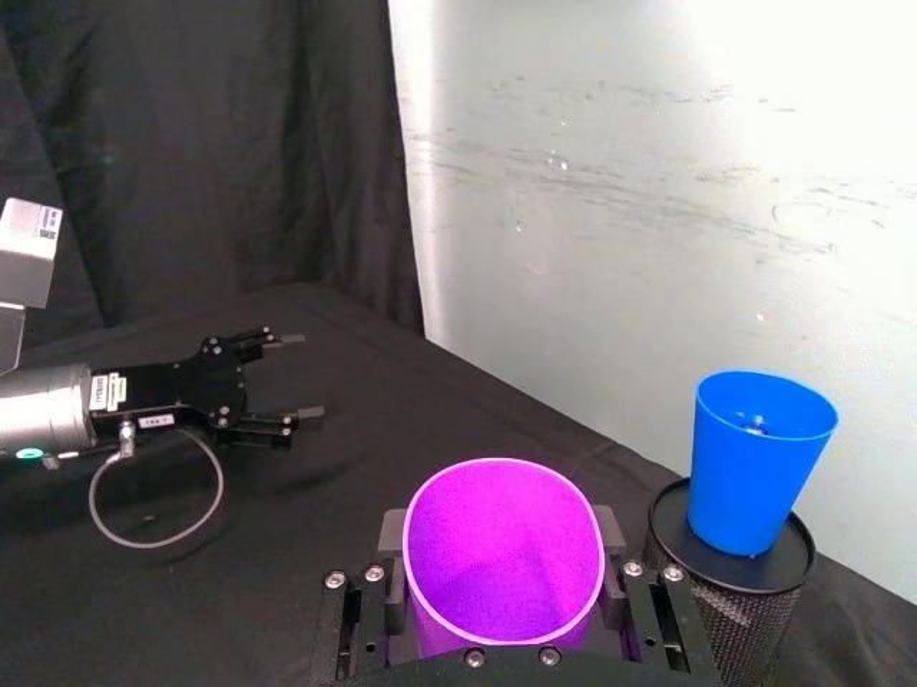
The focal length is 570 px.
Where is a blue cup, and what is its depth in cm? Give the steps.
Location: (731, 507)
Edges: (698, 536), (782, 377)
Apparent span = √((782 - 698)² + (536 - 377)²) = 180 px
Actual span ≈ 9.4 cm
Depth = focal length · actual span / apparent span = 570 · 9.4 / 180 = 29.8 cm
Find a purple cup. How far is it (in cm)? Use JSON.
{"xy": [505, 554], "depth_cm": 17.3}
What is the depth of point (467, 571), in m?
0.174
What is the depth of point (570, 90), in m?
0.784
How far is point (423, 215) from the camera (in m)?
1.111
